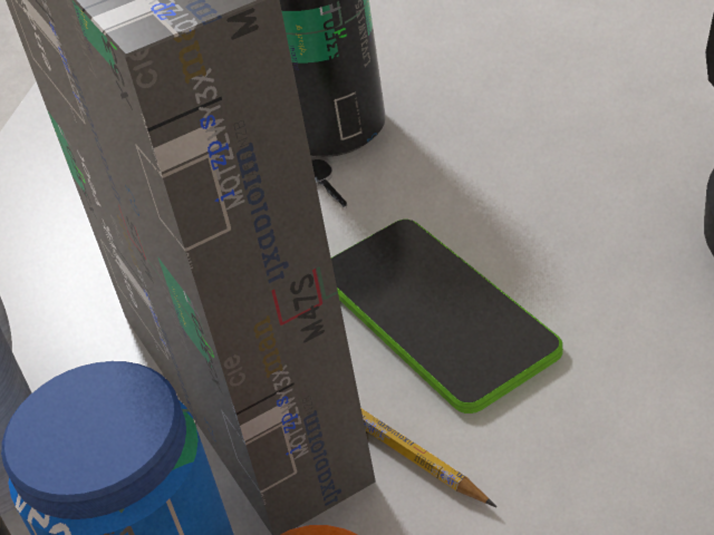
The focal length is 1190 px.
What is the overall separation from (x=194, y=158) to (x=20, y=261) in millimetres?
373

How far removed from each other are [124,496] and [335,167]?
0.39 m

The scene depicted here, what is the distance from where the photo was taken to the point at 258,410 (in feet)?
1.72

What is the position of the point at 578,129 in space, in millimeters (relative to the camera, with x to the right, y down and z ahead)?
(148, -92, 792)

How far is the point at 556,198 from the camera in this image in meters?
0.74

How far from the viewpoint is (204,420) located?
0.61 meters

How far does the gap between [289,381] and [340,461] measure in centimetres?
7.1

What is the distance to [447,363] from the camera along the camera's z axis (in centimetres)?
64.3

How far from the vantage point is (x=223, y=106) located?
427 millimetres

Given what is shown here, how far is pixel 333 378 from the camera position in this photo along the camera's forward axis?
53.9 centimetres

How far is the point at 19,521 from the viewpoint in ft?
2.01

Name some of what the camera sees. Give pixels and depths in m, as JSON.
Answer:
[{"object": "jar", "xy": [111, 457], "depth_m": 0.457}, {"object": "pencil", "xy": [423, 458], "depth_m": 0.596}, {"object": "phone", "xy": [443, 315], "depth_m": 0.670}]

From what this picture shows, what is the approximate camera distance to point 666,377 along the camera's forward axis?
62.6 cm

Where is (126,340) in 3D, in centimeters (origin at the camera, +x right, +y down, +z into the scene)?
(-13.6, 4.3, 70.1)
